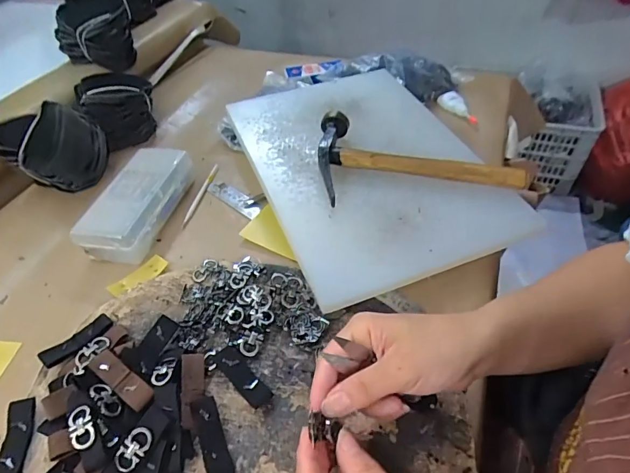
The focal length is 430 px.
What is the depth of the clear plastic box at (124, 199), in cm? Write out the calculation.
Endpoints: (185, 151), (94, 259)
True span ≈ 17.2 cm
Span in the image = √((185 − 94)² + (259 − 151)²) = 141 px
Distance = focal length × true span / span in the image = 430 × 17.2 / 141 = 52.5 cm
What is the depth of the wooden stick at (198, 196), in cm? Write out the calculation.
Endpoints: (218, 164), (182, 227)
True span ≈ 9.5 cm
Span in the image = √((218 − 182)² + (227 − 164)²) = 73 px
Distance = focal length × true span / span in the image = 430 × 9.5 / 73 = 56.0 cm
